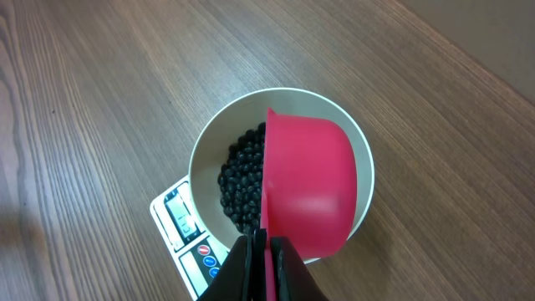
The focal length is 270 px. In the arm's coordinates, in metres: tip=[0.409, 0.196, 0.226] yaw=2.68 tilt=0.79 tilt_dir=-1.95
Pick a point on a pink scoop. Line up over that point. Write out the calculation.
Pink scoop: pixel (309, 183)
Where the gripper would land: (264, 249)
Gap right in the picture ≈ 0.019 m
Gap up in the picture ≈ 0.031 m
Picture right, in the arm's axes = (cos(yaw), sin(yaw)) = (cos(2.68), sin(2.68)) = (-0.895, 0.445)
Picture up, in the arm's axes = (-sin(yaw), cos(yaw)) = (-0.445, -0.895)
Move = gap right * picture right + gap up * picture up = 0.019 * (-0.895, 0.445) + 0.031 * (-0.445, -0.895) = (-0.031, -0.019) m
Goal = tip + move = (0.409, 0.196) + (-0.031, -0.019) = (0.378, 0.177) m
Distance to move = sqrt((-0.031)^2 + (-0.019)^2) = 0.036 m
Lined up before moving (within 0.02 m)? 0.036 >= 0.02, so no
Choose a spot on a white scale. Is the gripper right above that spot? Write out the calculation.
White scale: pixel (197, 252)
Where the gripper would land: (264, 249)
Gap right in the picture ≈ -0.097 m
Gap up in the picture ≈ -0.002 m
Picture right, in the arm's axes = (cos(yaw), sin(yaw)) = (cos(2.68), sin(2.68)) = (-0.895, 0.445)
Picture up, in the arm's axes = (-sin(yaw), cos(yaw)) = (-0.445, -0.895)
Move = gap right * picture right + gap up * picture up = -0.097 * (-0.895, 0.445) + (-0.002) * (-0.445, -0.895) = (0.088, -0.041) m
Goal = tip + move = (0.409, 0.196) + (0.088, -0.041) = (0.497, 0.155) m
Distance to move = sqrt(0.088^2 + (-0.041)^2) = 0.097 m
Lined up (within 0.02 m)? 0.097 >= 0.02, so no
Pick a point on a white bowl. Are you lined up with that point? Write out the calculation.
White bowl: pixel (294, 101)
Where the gripper would land: (264, 249)
Gap right in the picture ≈ 0.017 m
Gap up in the picture ≈ 0.146 m
Picture right, in the arm's axes = (cos(yaw), sin(yaw)) = (cos(2.68), sin(2.68)) = (-0.895, 0.445)
Picture up, in the arm's axes = (-sin(yaw), cos(yaw)) = (-0.445, -0.895)
Move = gap right * picture right + gap up * picture up = 0.017 * (-0.895, 0.445) + 0.146 * (-0.445, -0.895) = (-0.080, -0.123) m
Goal = tip + move = (0.409, 0.196) + (-0.080, -0.123) = (0.329, 0.073) m
Distance to move = sqrt((-0.080)^2 + (-0.123)^2) = 0.147 m
Lined up (within 0.02 m)? 0.147 >= 0.02, so no
